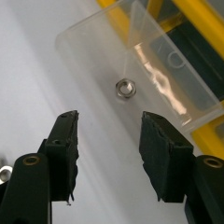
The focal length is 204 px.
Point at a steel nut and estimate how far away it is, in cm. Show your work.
Pixel: (126, 87)
Edge pixels: (116, 88), (136, 88)
Size in the image = 136 − 116 = 20 px
True size ≈ 2.4 cm
Distance = focal length × true size / size in the image = 204 × 2.4 / 20 = 24.5 cm
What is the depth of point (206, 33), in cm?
14.7
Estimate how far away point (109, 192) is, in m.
0.23
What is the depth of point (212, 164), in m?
0.07
